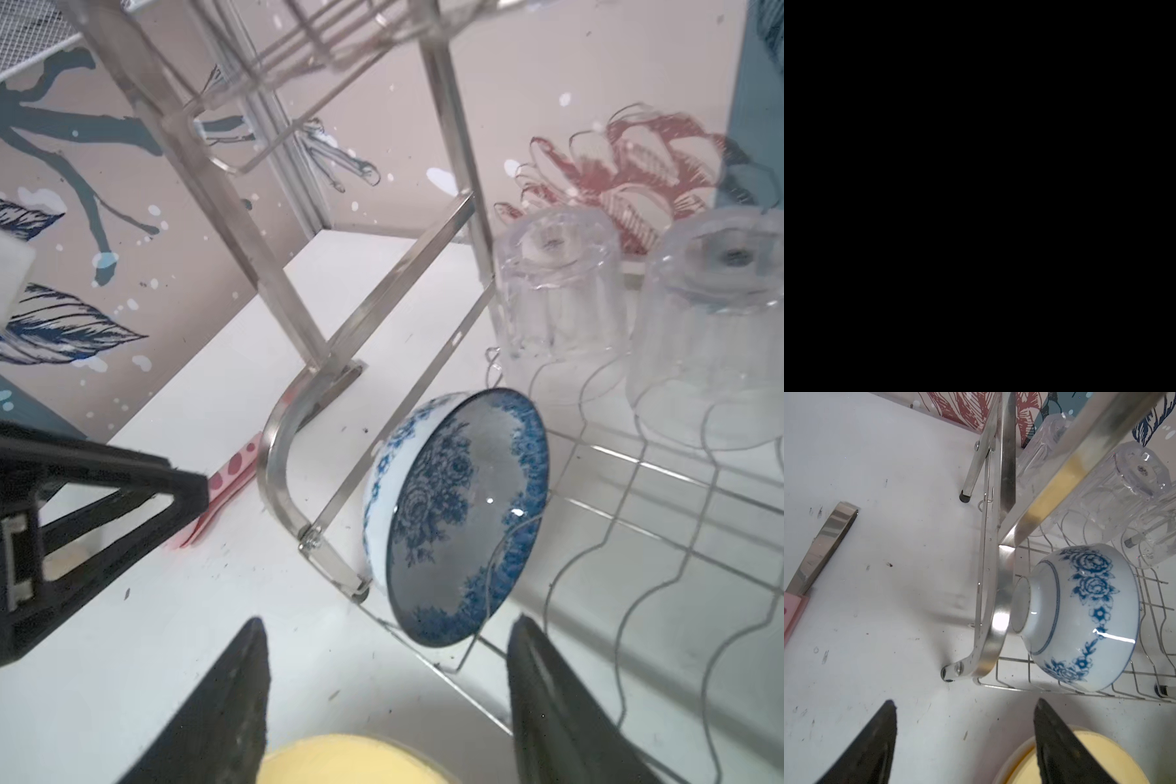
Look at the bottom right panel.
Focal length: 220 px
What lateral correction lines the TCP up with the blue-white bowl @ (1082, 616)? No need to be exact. right 0.08 meters
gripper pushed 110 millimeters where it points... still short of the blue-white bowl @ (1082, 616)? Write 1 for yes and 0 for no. 0
